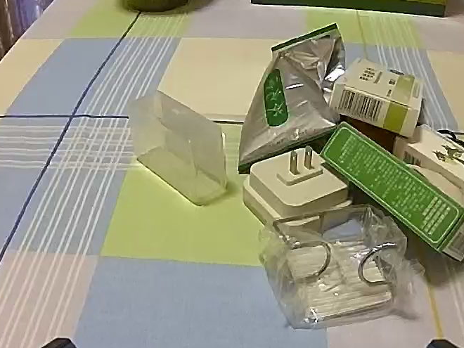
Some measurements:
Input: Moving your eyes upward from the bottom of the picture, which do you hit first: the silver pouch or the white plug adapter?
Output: The white plug adapter
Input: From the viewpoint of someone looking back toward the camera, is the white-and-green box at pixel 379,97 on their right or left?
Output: Left
